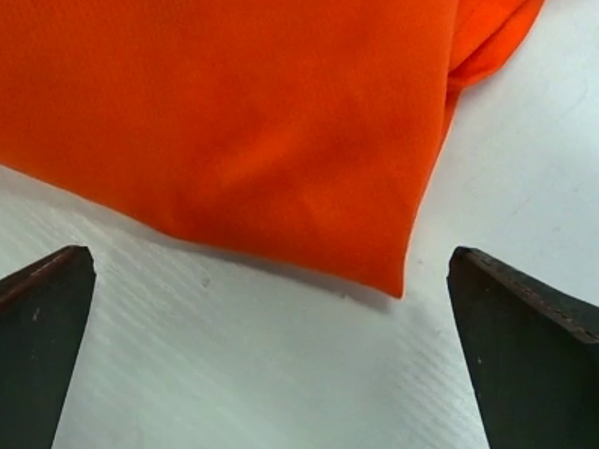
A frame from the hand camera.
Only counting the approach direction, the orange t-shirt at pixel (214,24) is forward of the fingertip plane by 4 cm.
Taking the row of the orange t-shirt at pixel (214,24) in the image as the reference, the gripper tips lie below it.
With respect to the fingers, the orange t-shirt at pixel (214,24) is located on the left.
